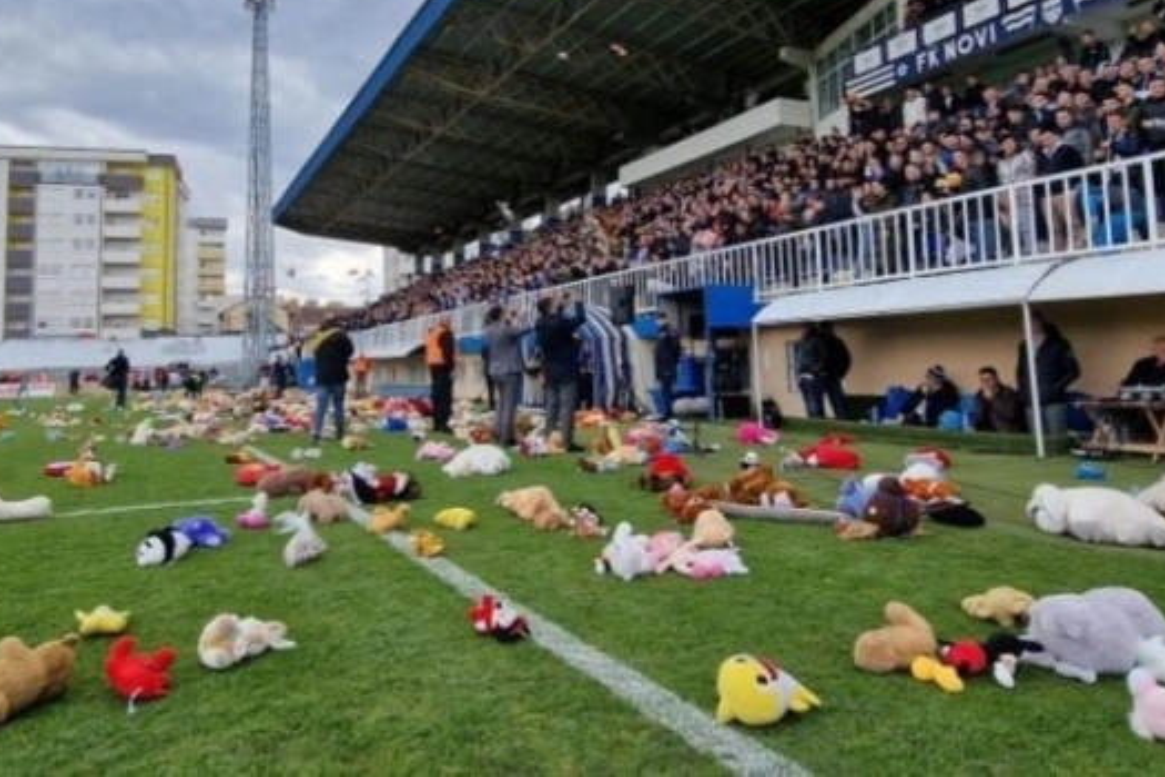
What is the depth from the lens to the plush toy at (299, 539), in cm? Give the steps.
Edge pixels: (296, 511), (296, 567)
Real size parallel to the image plane: about 31.4 cm
Size in the image = 567 - 511 = 56 px
Focal length: about 870 px
Depth = focal length * real size / size in the image = 870 * 31.4 / 56 = 487.8 cm
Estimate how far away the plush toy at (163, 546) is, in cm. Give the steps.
Edge pixels: (134, 553), (192, 540)
Real size parallel to the image plane: about 33.5 cm
Size in the image = sqrt((192 - 134)^2 + (553 - 540)^2) = 59 px
Depth = focal length * real size / size in the image = 870 * 33.5 / 59 = 494.0 cm
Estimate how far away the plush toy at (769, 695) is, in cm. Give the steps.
Edge pixels: (716, 702), (822, 702)
Real size parallel to the image plane: about 32.5 cm
Size in the image = 822 - 716 = 106 px
Depth = focal length * real size / size in the image = 870 * 32.5 / 106 = 266.7 cm
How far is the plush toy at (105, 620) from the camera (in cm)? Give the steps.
Edge pixels: (75, 621), (130, 618)
Real size parallel to the image plane: about 23.4 cm
Size in the image = sqrt((130 - 75)^2 + (621 - 618)^2) = 55 px
Depth = focal length * real size / size in the image = 870 * 23.4 / 55 = 370.1 cm
